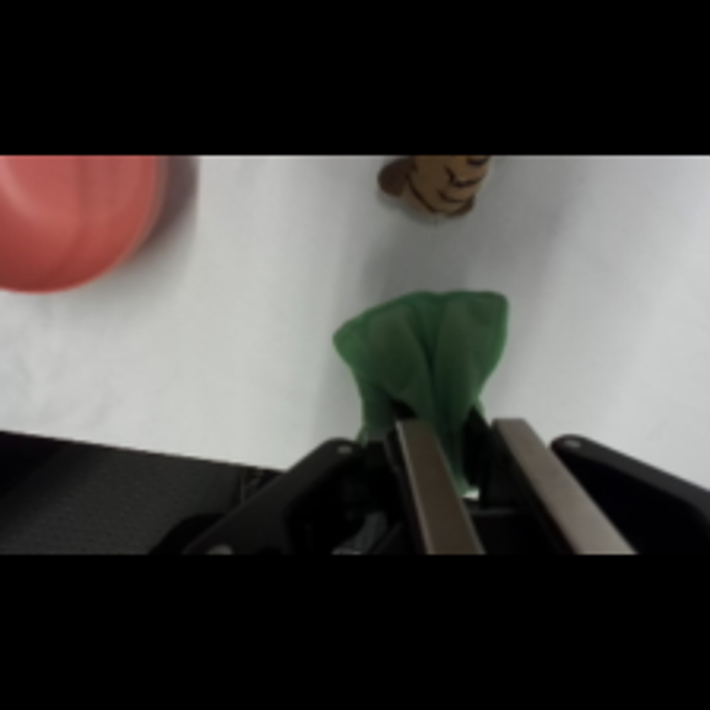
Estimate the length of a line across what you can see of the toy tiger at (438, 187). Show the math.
True size ~ 5.6 cm
Edges: (381, 187), (480, 187)
Apparent size = 480 - 381 = 99 px
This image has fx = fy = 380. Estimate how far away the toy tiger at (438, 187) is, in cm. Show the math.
Depth = focal length * true size / apparent size = 380 * 5.6 / 99 = 21.5 cm
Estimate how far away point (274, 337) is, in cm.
30.3
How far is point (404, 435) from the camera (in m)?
0.107
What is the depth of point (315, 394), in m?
0.320
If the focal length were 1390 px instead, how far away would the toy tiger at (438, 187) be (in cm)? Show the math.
Depth = focal length * true size / apparent size = 1390 * 5.6 / 99 = 78.6 cm
